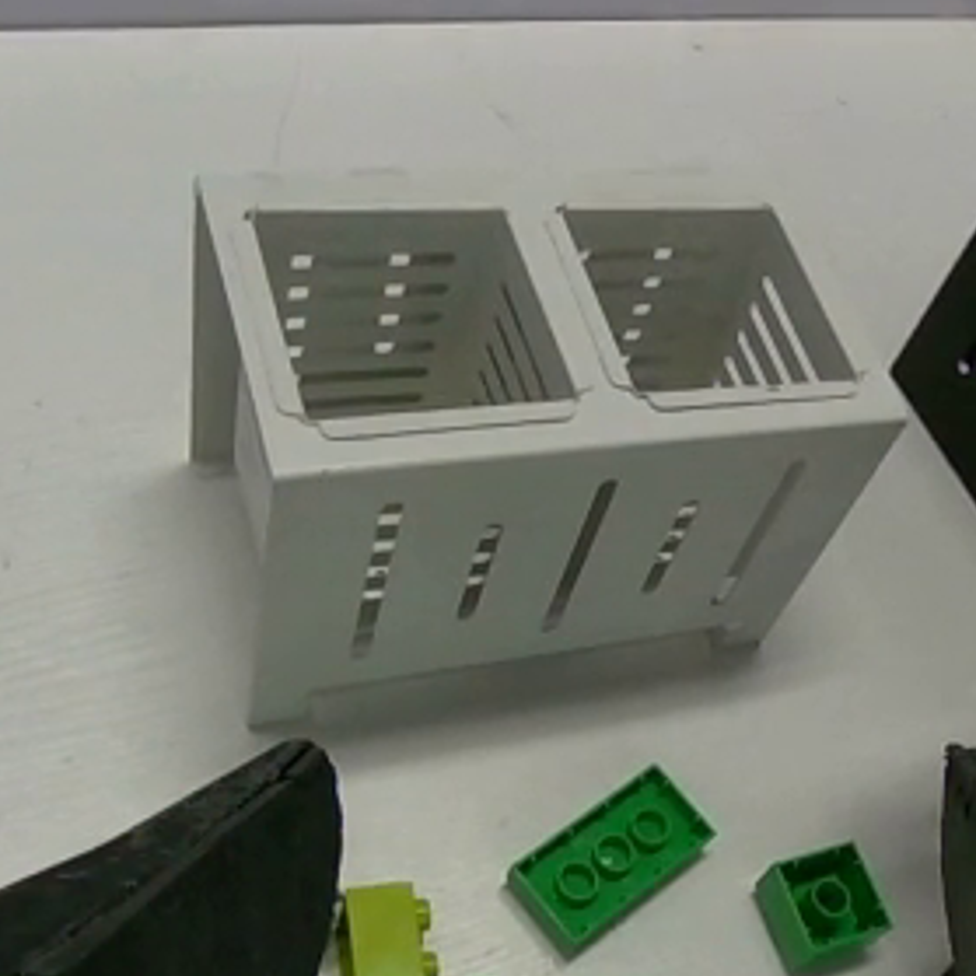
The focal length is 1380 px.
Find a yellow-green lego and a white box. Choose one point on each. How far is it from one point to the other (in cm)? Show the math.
Yellow-green lego: pixel (386, 974), depth ~ 37.7 cm
White box: pixel (526, 418), depth ~ 36.6 cm
Offset across the image ~ 15.6 cm
Depth offset = 37.7 - 36.6 = 1.1 cm
Straight-line distance = sqrt(offset across the image**2 + depth offset**2) = sqrt(15.6**2 + 1.1**2) = 15.6 cm
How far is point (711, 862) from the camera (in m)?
0.461
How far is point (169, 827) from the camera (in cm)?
11.5
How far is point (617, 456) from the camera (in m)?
0.378
